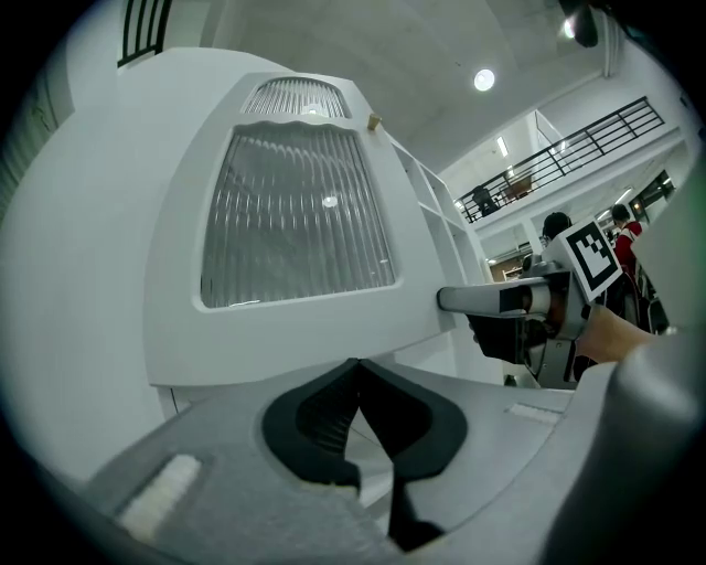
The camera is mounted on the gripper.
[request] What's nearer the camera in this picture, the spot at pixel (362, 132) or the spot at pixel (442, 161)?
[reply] spot at pixel (362, 132)
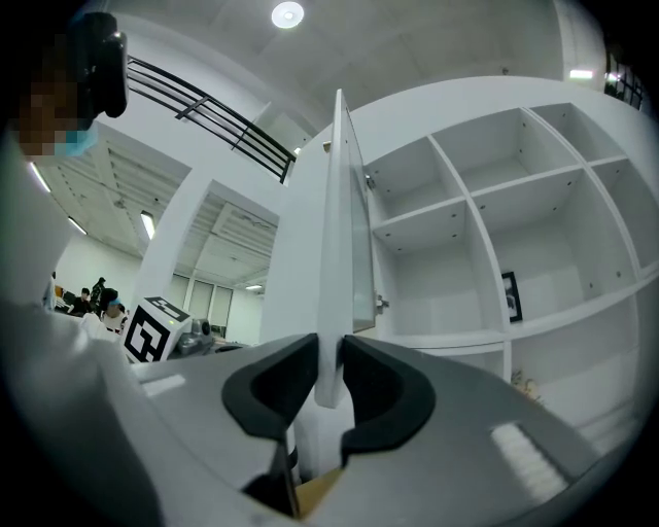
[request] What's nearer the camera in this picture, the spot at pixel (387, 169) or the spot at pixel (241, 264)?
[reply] spot at pixel (387, 169)
